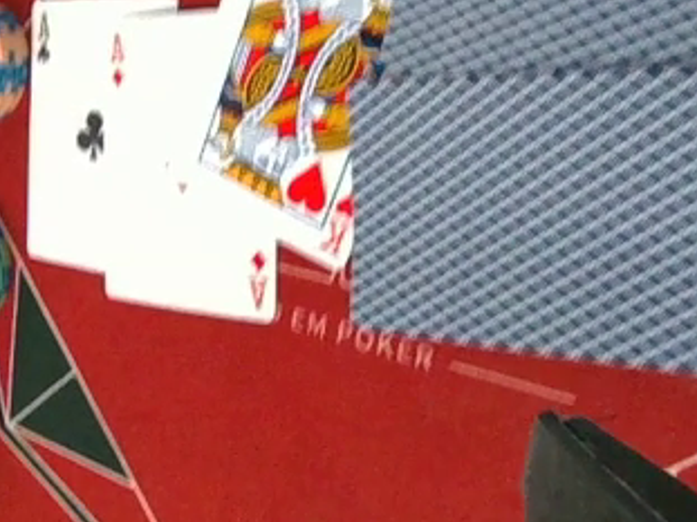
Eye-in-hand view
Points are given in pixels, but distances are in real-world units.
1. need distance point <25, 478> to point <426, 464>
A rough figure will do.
15 cm.
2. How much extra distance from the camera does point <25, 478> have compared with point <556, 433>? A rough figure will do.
21 cm.
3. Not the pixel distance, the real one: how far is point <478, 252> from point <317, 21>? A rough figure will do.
7 cm.
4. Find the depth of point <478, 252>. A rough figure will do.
21 cm.
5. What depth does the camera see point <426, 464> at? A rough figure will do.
23 cm.
